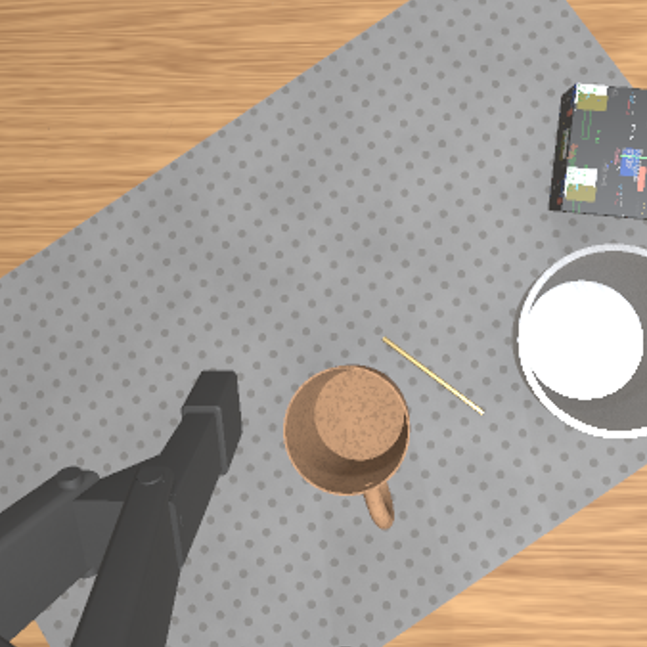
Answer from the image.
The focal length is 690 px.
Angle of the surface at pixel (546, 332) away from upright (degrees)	90°
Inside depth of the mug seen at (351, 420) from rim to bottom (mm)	82 mm
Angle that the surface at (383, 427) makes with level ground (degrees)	0°
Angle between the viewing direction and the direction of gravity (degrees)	8°
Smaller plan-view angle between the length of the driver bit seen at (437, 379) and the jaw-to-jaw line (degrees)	37°
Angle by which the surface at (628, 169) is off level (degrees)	11°
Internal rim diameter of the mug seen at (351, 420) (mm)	69 mm
